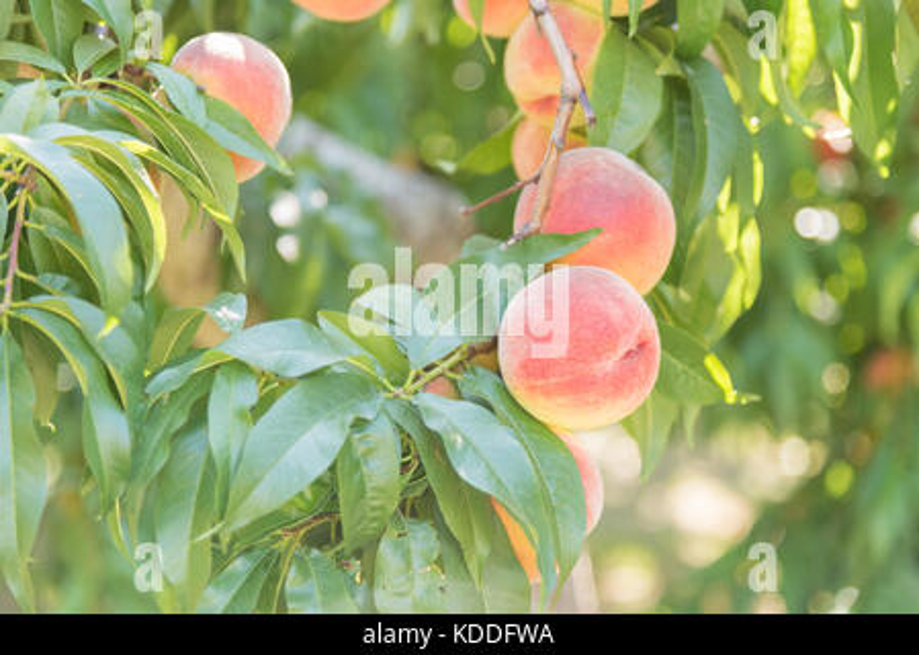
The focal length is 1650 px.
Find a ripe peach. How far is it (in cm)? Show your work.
Position in the image: (580, 348)
Opposite edges: (541, 277), (619, 420)
Apparent size = √((619 − 541)² + (420 − 277)²) = 163 px
Physical size ≈ 7.7 cm
Distance from the camera = focal length × physical size ÷ apparent size = 1650 × 7.7 ÷ 163 = 77.9 cm
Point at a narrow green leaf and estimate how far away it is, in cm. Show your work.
Position in the image: (496, 469)
Opposite edges: (430, 394), (557, 578)
Apparent size = √((557 − 430)² + (578 − 394)²) = 224 px
Physical size ≈ 9.7 cm
Distance from the camera = focal length × physical size ÷ apparent size = 1650 × 9.7 ÷ 224 = 71.5 cm
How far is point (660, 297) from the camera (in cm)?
94.9
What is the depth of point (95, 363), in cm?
71.2
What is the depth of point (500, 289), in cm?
79.9
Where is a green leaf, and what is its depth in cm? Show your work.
Position in the image: (543, 461)
Opposite edges: (484, 369), (580, 555)
Apparent size = √((580 − 484)² + (555 − 369)²) = 209 px
Physical size ≈ 9.4 cm
Distance from the camera = focal length × physical size ÷ apparent size = 1650 × 9.4 ÷ 209 = 74.2 cm
